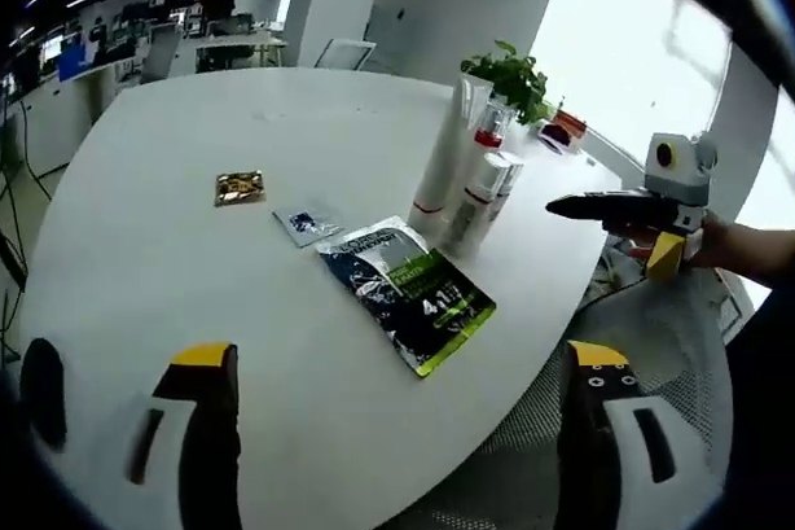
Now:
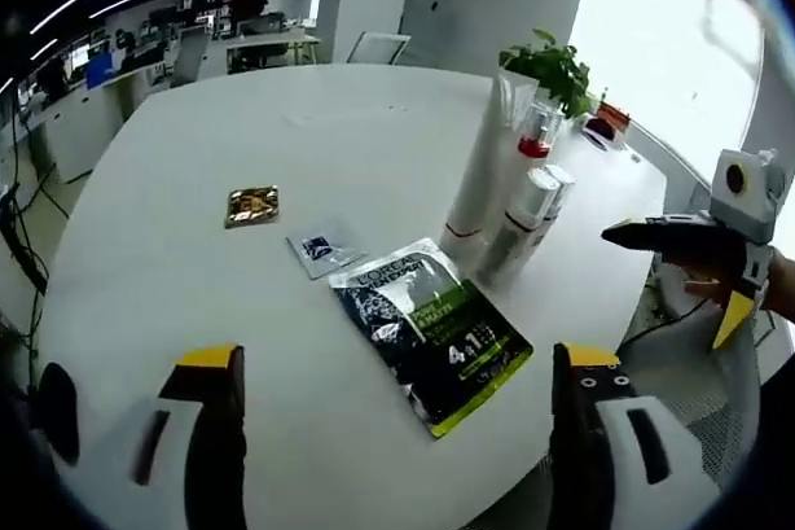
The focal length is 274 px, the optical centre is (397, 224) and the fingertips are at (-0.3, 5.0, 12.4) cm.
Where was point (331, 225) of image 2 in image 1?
[313, 204]
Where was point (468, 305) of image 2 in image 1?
[436, 268]
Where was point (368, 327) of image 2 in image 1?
[352, 284]
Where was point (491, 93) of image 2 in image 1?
[453, 96]
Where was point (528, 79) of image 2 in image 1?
[487, 82]
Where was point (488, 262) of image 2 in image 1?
[451, 235]
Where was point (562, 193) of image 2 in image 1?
[512, 173]
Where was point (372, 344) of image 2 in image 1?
[356, 298]
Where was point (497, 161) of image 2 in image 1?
[458, 148]
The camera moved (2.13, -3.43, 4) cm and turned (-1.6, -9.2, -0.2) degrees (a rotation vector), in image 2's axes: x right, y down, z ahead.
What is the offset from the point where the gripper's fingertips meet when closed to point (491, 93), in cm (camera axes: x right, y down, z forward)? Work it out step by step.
Match in image 1: (453, 96)
Lens distortion: too large to triangulate
Estimated depth ≈ 17.4 cm
Right of the camera ≈ 6.8 cm
Down from the camera ≈ -9.4 cm
Offset = (right, down, depth) - fingertips = (6.8, -9.4, 17.4) - (-0.3, 5.0, 12.4) = (7.1, -14.4, 5.0) cm
Between the fingers? no
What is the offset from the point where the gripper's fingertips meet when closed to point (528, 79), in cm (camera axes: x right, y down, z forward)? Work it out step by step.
Match in image 1: (487, 82)
Lens distortion: too large to triangulate
Estimated depth ≈ 17.9 cm
Right of the camera ≈ 10.6 cm
Down from the camera ≈ -11.6 cm
Offset = (right, down, depth) - fingertips = (10.6, -11.6, 17.9) - (-0.3, 5.0, 12.4) = (10.9, -16.6, 5.5) cm
Between the fingers? no
